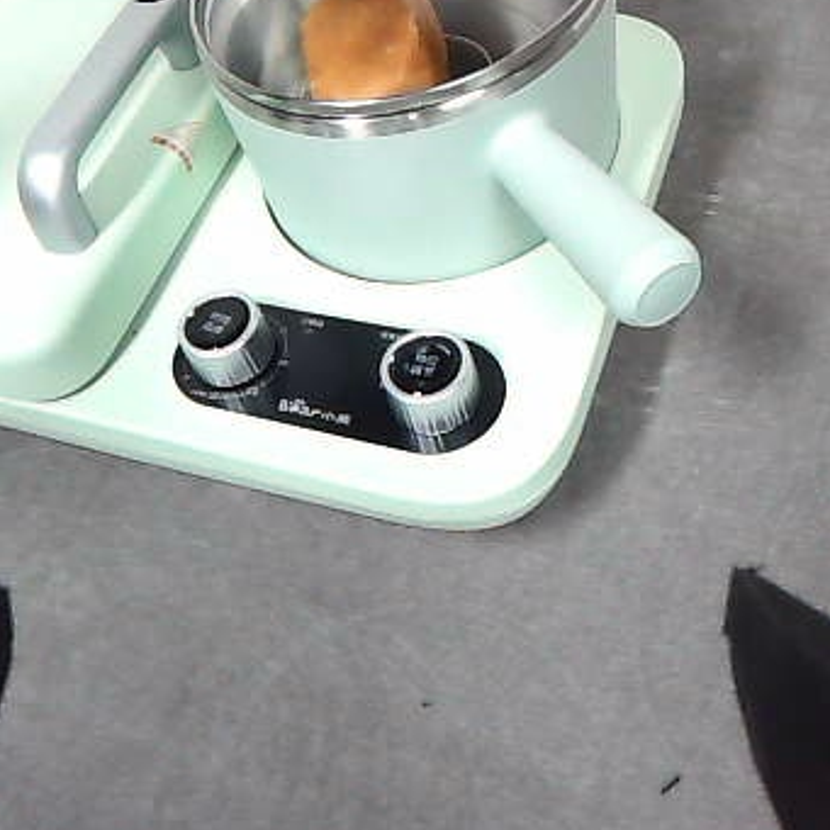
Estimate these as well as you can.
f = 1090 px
The distance between the lens and the potato near (373,35) is 399 mm.
